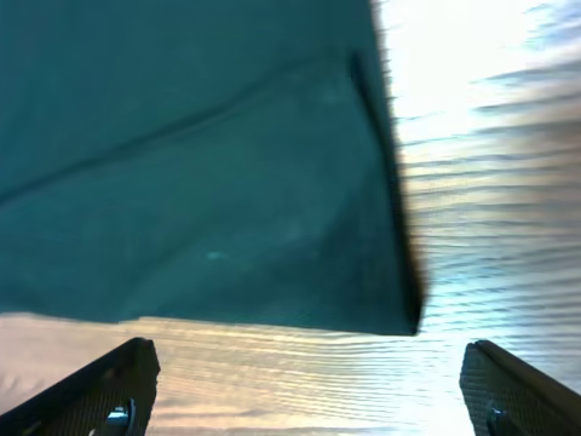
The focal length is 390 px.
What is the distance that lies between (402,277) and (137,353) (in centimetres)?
11.5

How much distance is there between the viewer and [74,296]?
29.9 cm

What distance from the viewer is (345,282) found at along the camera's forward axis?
0.183 meters

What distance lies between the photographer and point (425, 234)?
15.7 cm

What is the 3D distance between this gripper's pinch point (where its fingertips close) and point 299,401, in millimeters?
144

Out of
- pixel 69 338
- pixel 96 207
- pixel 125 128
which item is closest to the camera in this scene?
pixel 125 128

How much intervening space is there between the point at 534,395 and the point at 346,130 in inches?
4.64

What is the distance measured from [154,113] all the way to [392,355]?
0.170 meters

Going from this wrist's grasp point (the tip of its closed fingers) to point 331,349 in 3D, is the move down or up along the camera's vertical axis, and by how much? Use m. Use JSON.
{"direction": "down", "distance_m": 0.032}

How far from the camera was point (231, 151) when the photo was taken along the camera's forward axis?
0.626 ft

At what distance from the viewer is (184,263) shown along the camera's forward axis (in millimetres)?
231

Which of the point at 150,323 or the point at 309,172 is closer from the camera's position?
the point at 309,172

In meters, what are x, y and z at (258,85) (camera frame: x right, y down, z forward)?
(-0.014, -0.058, 0.173)

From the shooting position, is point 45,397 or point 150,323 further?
point 150,323

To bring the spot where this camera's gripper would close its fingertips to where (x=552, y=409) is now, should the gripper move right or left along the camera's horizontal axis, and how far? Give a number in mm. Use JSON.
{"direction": "right", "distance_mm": 37}

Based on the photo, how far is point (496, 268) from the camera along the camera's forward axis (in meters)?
0.148

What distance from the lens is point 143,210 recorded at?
0.764 feet

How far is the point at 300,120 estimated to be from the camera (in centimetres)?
16.8

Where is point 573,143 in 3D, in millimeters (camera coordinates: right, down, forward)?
(93, -25, 124)

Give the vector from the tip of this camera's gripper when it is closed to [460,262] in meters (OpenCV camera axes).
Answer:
(0.064, -0.017, 0.059)

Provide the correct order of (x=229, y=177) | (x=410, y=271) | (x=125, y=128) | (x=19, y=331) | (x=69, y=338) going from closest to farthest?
1. (x=410, y=271)
2. (x=229, y=177)
3. (x=125, y=128)
4. (x=69, y=338)
5. (x=19, y=331)

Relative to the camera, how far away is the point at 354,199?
16.8cm

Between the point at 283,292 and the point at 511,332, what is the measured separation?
0.343 feet

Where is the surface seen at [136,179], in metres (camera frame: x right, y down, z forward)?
(-0.088, -0.022, 0.228)

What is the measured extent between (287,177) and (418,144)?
0.060 metres

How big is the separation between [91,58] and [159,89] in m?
0.049

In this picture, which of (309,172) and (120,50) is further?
(120,50)
